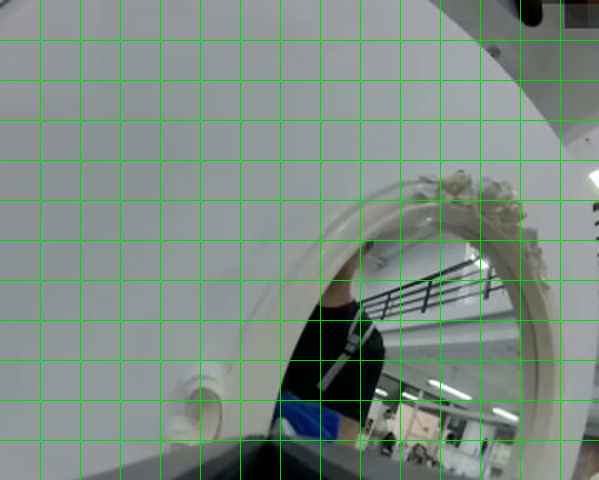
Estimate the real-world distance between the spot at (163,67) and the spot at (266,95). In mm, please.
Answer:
176
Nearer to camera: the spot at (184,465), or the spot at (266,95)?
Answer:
spot at (184,465)
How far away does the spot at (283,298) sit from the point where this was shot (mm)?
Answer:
292
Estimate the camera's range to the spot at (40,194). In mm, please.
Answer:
294
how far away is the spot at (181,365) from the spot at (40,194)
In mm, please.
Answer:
296
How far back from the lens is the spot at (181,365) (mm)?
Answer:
266
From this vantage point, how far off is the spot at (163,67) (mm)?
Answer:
413
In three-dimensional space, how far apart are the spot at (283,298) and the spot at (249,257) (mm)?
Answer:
68
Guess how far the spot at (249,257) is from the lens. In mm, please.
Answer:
326
